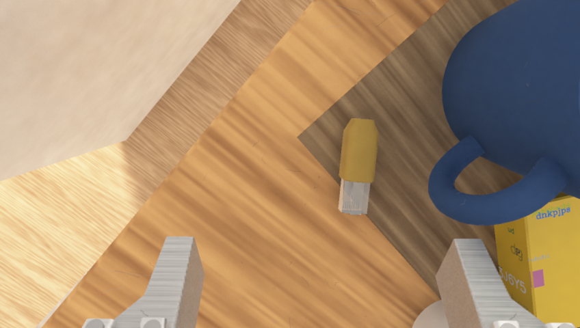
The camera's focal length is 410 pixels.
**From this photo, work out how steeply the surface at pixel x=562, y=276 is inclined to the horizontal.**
0 degrees

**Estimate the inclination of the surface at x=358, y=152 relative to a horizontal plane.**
2 degrees

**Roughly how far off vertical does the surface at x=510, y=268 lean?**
0 degrees

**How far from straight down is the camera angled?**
11 degrees

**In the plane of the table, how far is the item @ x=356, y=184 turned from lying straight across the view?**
85 degrees

